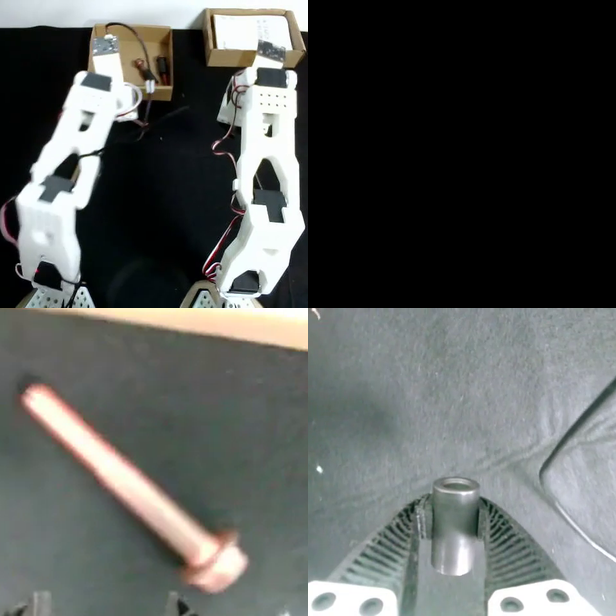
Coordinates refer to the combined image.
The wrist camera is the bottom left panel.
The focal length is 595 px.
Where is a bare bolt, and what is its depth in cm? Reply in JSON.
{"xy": [127, 489], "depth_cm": 16.4}
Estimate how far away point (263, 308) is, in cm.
12.7
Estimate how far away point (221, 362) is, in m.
0.167
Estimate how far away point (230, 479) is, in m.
0.173
